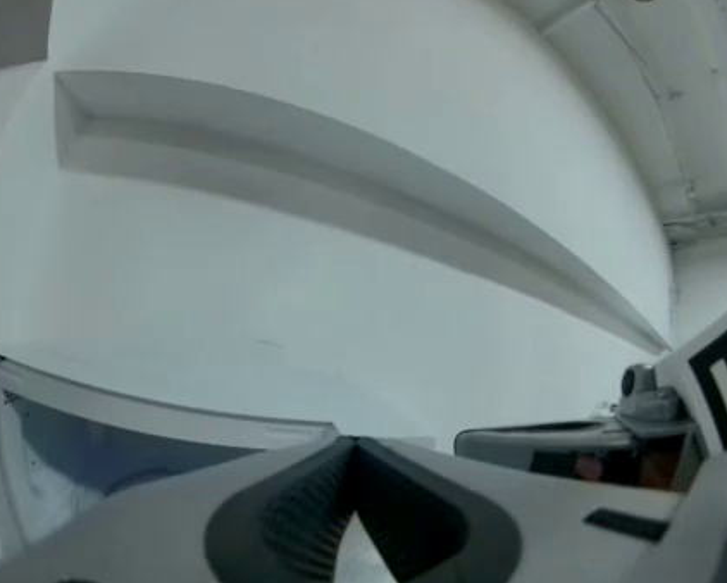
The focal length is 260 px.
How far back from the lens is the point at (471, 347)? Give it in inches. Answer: 28.9 inches
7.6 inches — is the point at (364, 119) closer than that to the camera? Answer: no
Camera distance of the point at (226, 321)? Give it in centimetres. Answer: 48.8 centimetres
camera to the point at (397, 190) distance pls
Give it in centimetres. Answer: 66.8 centimetres
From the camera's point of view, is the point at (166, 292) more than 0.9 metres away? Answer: no
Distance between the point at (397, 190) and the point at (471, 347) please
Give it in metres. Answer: 0.497 metres
